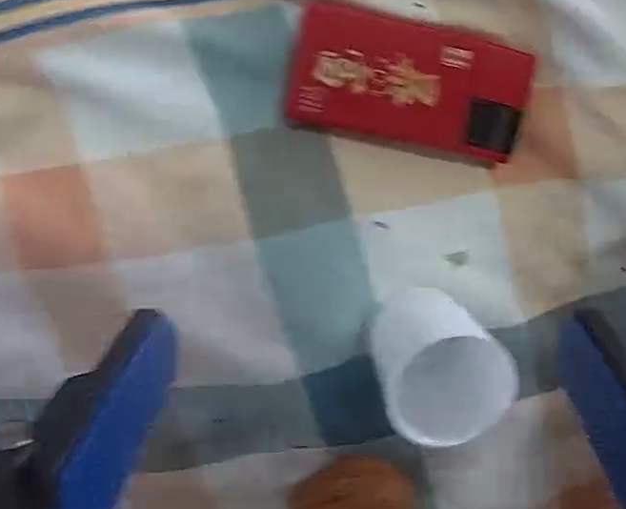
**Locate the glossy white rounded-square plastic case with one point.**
not in this picture

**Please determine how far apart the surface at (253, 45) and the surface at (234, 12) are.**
1.1 centimeters

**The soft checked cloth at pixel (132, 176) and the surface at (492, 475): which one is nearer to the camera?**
the soft checked cloth at pixel (132, 176)

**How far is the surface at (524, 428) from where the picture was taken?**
18.4 centimeters

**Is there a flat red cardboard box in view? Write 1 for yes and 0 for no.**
1

